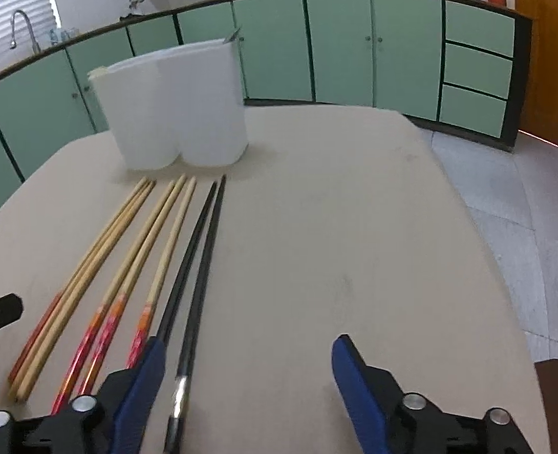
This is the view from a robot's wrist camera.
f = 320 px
Q: Say which is more distant from the camera: point (x=128, y=188) or point (x=326, y=308).
A: point (x=128, y=188)
Q: Would point (x=172, y=32) be more than 40 in from the camera in this shot? Yes or no?
A: yes
Q: What's the camera depth reading for point (x=409, y=78) (inches)? Digits only.
A: 56.3
